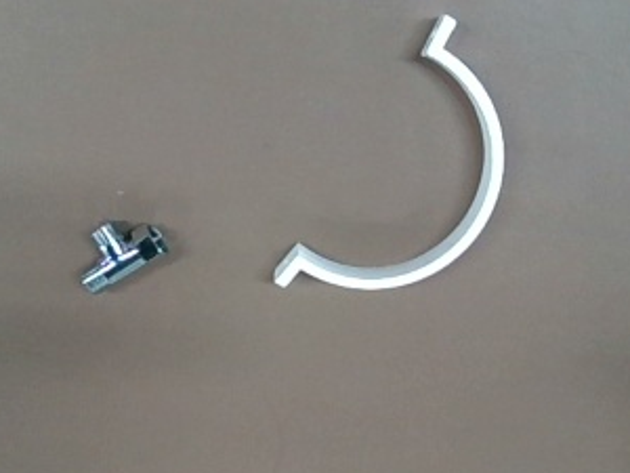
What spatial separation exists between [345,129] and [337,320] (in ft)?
0.417

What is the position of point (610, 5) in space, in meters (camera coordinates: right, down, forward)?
(0.178, -0.140, 0.511)

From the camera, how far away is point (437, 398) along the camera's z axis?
0.563 metres

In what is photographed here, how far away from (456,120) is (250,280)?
0.167 meters

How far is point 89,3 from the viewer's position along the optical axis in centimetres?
49.8

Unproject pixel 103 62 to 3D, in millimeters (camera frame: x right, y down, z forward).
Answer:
(-132, -109, 506)

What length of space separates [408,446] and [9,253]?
0.304 metres

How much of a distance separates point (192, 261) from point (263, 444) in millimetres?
140

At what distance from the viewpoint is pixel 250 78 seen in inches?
20.16

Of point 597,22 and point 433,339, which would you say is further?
point 433,339

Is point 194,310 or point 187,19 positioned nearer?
point 187,19

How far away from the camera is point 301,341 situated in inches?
21.65

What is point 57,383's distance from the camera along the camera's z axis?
0.550 metres

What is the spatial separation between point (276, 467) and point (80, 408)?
0.144 metres

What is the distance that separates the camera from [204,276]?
0.538 m

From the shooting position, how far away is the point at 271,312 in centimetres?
54.5

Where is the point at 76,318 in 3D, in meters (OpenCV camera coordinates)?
(-0.162, 0.056, 0.541)

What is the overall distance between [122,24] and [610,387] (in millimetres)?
402

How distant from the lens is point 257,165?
52.4cm

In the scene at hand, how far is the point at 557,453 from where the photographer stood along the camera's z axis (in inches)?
22.60

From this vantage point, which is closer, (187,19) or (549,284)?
(187,19)
